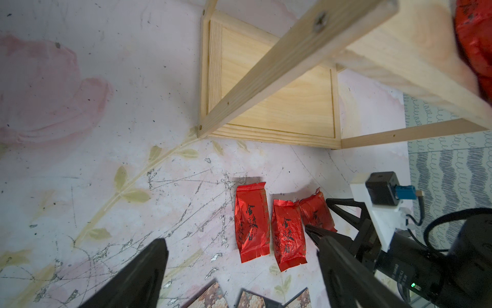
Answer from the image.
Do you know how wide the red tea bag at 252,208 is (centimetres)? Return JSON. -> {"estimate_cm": 5.3}
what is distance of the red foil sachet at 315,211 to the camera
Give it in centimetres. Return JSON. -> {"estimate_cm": 31.1}
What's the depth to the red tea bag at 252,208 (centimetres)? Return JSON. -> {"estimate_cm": 25.8}
